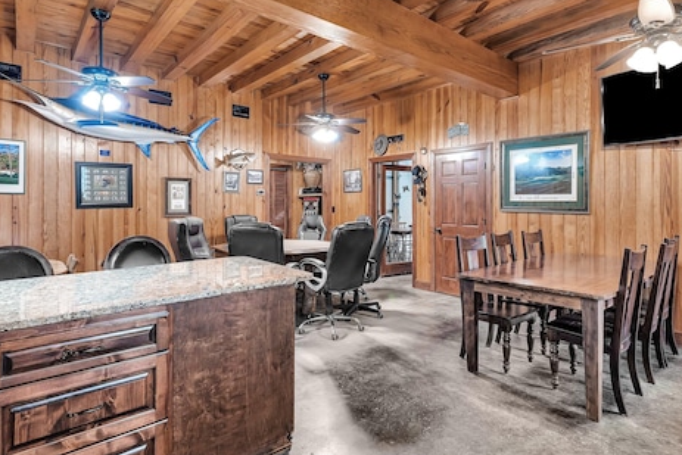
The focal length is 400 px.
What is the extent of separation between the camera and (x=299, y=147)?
6.59 meters

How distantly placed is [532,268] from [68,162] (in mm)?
4880

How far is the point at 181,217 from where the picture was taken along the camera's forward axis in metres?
5.41

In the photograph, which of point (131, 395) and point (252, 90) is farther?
point (252, 90)

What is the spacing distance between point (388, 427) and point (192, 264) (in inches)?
55.8

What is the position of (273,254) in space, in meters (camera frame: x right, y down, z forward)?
(-0.60, 0.22, 3.64)

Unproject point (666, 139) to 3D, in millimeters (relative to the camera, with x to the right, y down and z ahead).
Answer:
(2836, -777, 3397)

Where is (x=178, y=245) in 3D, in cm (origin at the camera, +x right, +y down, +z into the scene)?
(-174, 17, 443)

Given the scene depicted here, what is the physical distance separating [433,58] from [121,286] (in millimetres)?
2936

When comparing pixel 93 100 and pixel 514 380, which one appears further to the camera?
pixel 93 100

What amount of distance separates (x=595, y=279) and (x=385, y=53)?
2260 mm

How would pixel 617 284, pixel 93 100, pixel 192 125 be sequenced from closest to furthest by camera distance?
pixel 617 284 < pixel 93 100 < pixel 192 125

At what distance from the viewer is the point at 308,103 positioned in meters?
6.59

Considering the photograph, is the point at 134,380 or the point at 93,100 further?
the point at 93,100

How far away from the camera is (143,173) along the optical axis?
5.10 metres

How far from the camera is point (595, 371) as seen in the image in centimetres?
230

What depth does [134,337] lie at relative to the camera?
5.14 feet

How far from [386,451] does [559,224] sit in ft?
10.6

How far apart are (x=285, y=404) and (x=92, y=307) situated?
100cm

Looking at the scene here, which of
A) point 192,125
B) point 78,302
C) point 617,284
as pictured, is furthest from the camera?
point 192,125

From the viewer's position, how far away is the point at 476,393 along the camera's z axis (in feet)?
8.69

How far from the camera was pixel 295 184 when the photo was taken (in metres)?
8.98

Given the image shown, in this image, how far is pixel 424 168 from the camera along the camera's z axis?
565 centimetres
